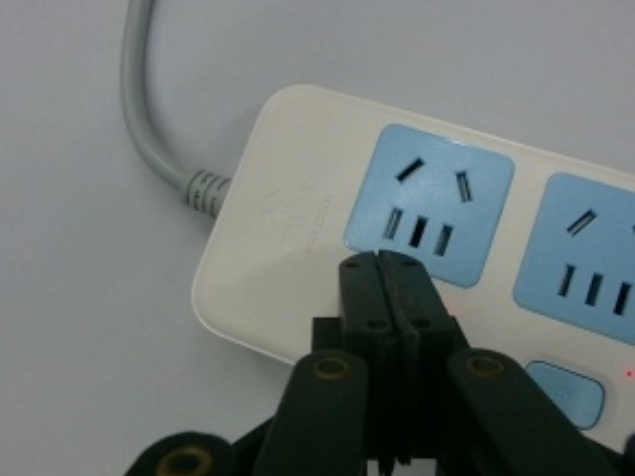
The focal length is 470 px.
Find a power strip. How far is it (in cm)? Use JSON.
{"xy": [616, 277], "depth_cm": 10.8}
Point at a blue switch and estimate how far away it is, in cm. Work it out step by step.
Location: (575, 392)
Edges: (547, 364), (599, 416)
Span in the image = √((599 - 547)² + (416 - 364)²) = 74 px
True span ≈ 1.6 cm
Depth = focal length × true span / span in the image = 470 × 1.6 / 74 = 10.2 cm
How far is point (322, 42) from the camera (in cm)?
16.2
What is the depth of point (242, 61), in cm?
16.4
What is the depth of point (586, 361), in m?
0.106
